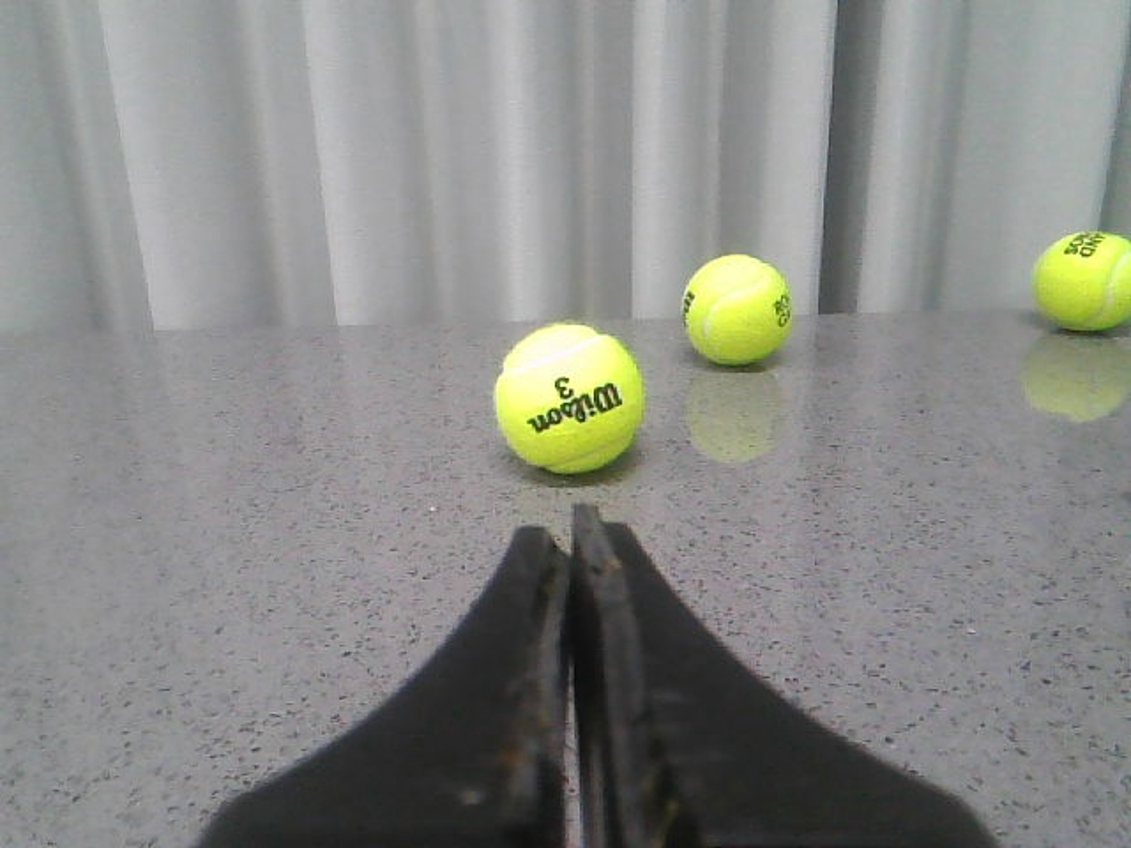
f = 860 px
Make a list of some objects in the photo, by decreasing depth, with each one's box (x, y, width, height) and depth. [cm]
yellow tennis ball: [1034, 231, 97, 99]; 56.4 cm
yellow tennis ball: [682, 254, 110, 112]; 51.1 cm
yellow tennis ball: [495, 323, 150, 150]; 37.3 cm

